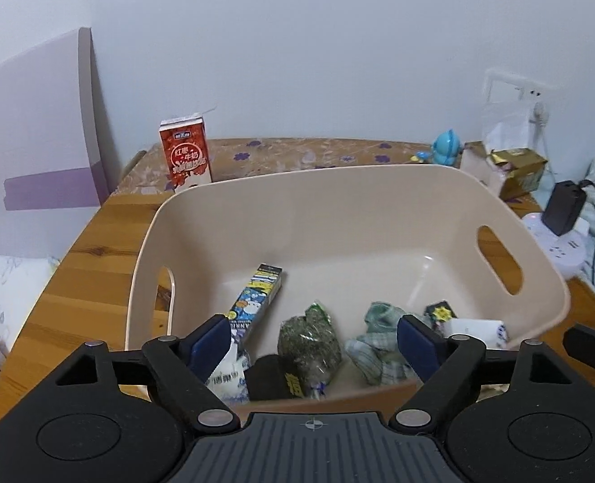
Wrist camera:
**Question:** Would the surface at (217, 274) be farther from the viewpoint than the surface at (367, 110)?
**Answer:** No

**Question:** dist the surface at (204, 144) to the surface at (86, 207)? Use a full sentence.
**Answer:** Measured point to point, the surface at (204, 144) and the surface at (86, 207) are 43 cm apart.

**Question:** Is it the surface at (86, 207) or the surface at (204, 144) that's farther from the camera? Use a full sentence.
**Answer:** Given the surface at (86, 207) and the surface at (204, 144), the farther one from the lens is the surface at (86, 207).

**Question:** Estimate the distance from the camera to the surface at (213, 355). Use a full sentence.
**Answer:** The depth of the surface at (213, 355) is 12 cm.

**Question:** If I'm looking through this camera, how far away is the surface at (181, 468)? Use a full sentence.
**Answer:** By my estimate, the surface at (181, 468) is 5 cm from the camera.

